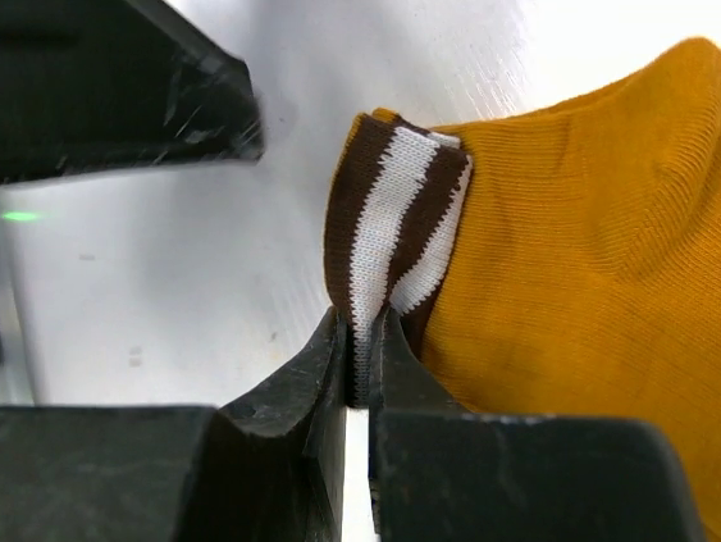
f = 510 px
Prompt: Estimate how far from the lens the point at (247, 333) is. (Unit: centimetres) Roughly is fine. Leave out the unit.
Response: 20

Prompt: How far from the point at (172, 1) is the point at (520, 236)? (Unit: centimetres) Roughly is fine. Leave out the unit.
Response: 19

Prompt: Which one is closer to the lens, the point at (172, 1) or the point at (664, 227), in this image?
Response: point at (664, 227)

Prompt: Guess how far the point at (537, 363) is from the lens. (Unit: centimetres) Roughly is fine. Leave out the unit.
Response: 13

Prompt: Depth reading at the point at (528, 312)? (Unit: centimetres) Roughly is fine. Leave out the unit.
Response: 13

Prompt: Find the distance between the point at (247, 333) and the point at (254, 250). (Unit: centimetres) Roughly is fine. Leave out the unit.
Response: 3

